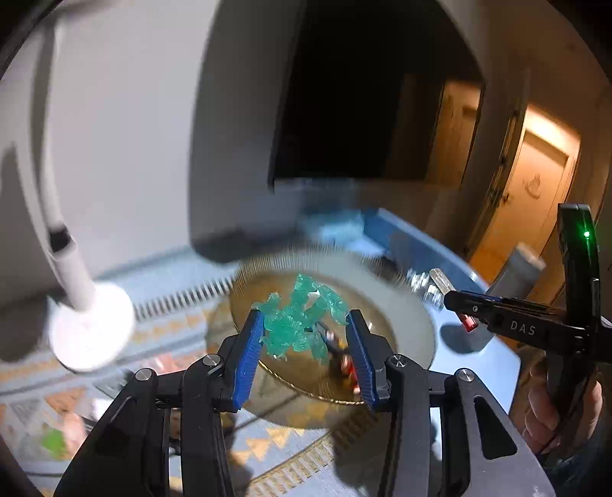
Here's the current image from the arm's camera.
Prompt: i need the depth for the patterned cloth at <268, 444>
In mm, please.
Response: 181 millimetres

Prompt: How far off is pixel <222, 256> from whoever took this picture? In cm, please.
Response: 40.6 centimetres

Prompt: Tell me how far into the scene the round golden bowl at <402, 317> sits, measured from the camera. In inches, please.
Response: 13.1 inches

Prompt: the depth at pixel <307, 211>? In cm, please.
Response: 52.3 centimetres

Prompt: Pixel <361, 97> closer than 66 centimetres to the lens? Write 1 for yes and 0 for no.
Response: 1

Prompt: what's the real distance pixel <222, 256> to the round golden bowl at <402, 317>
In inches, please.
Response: 12.7 inches

